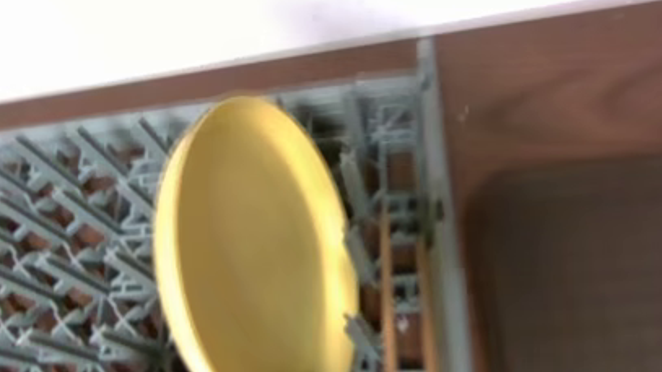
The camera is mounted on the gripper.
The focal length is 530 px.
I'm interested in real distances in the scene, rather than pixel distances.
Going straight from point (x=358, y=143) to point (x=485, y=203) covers 4.4 in.
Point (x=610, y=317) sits 13.8 in from the camera.
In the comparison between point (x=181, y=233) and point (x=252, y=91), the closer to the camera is point (x=181, y=233).
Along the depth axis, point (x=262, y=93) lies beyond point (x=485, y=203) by 3.9 in.
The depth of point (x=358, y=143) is 17.2 in.
